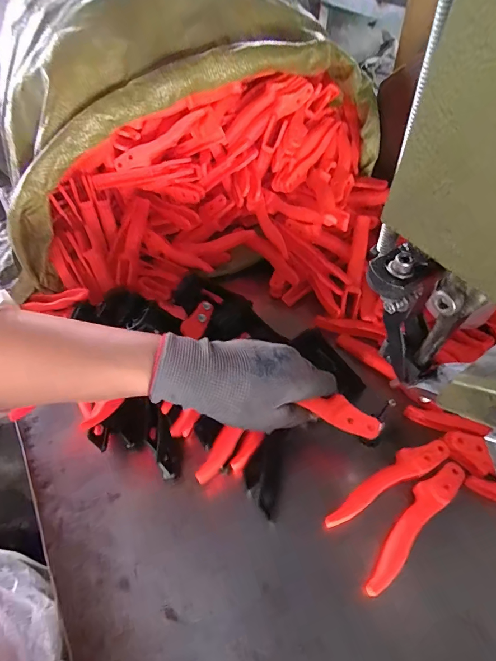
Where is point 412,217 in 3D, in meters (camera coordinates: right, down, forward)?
(0.068, -0.047, 0.153)

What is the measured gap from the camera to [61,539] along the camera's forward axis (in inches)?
13.10

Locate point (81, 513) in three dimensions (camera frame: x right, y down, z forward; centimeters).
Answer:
(-15.4, 16.9, 34.1)

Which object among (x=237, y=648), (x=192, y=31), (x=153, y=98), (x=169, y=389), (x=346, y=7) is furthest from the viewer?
(x=346, y=7)

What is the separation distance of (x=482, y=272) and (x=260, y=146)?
0.421 metres

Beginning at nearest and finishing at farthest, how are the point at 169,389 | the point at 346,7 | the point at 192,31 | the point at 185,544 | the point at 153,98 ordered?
the point at 169,389 < the point at 185,544 < the point at 153,98 < the point at 192,31 < the point at 346,7

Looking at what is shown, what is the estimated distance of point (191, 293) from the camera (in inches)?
17.37

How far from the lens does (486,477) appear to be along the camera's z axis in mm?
332

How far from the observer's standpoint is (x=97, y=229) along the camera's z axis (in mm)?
510

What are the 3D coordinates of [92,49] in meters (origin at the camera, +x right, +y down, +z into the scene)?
(-0.163, -0.295, 0.388)

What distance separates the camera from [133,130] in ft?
1.528

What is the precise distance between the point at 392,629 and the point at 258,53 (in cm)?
55.4

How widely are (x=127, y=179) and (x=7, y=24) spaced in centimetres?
27.6

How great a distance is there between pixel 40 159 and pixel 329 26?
160.9 cm

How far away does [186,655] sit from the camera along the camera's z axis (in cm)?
28.0

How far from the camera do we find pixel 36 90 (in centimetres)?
46.0

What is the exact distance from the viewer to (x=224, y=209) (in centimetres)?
50.3

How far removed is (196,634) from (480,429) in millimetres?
298

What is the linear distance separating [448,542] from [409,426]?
0.338 feet

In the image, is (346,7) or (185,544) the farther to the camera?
(346,7)

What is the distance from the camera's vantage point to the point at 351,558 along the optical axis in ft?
1.013

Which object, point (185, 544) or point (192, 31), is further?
point (192, 31)
